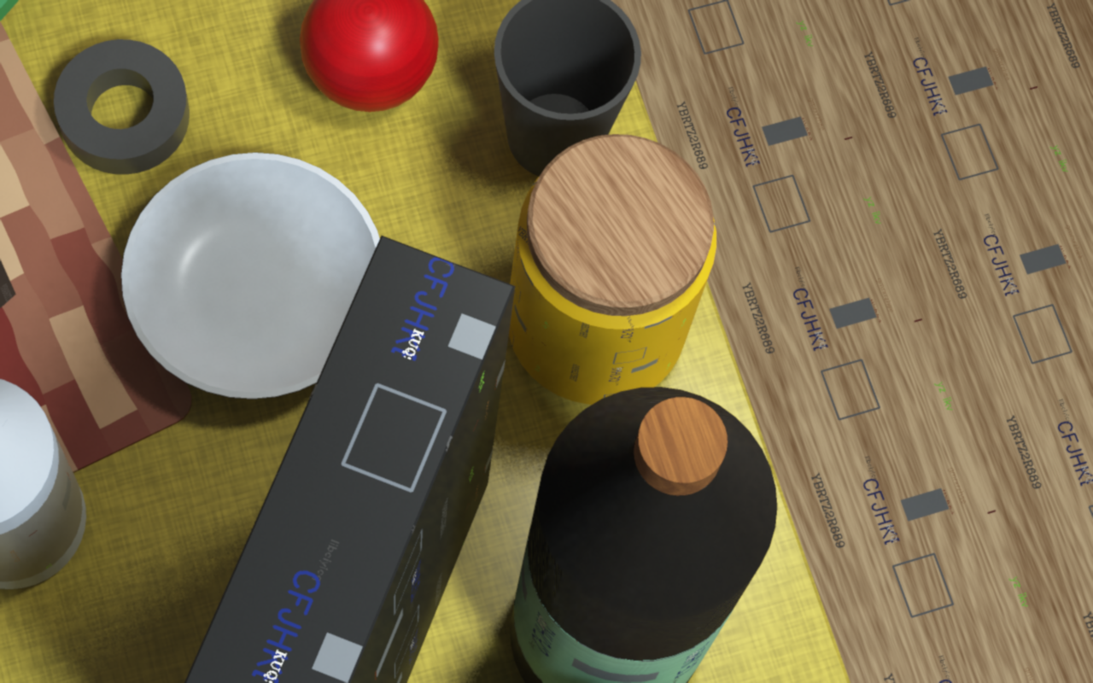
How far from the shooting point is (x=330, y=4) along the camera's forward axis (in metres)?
1.116

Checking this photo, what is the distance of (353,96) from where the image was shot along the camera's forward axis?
112.3 centimetres

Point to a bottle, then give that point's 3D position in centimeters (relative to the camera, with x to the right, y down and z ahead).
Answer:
(640,539), at (3.3, 6.9, 82.8)

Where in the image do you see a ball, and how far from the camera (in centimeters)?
(369, 50), 110.8 centimeters

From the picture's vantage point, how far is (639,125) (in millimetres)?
1172

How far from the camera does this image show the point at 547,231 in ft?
3.299

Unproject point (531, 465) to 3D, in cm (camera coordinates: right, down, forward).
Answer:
(-0.7, 5.8, 111.2)

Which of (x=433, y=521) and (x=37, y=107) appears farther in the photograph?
(x=37, y=107)

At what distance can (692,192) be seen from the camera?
1.015m

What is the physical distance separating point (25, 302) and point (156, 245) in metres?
0.068

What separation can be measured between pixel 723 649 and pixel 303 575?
0.326 m

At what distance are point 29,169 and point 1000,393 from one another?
3.959 feet

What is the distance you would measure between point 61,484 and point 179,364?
0.339 ft

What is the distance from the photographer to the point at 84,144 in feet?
3.708

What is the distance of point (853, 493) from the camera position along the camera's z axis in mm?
2105

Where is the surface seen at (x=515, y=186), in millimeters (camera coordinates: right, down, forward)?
(-15, -76, 1157)

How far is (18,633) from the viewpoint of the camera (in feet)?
3.516

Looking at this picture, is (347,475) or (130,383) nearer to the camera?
(347,475)

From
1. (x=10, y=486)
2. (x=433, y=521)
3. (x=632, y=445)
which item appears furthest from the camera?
(x=10, y=486)
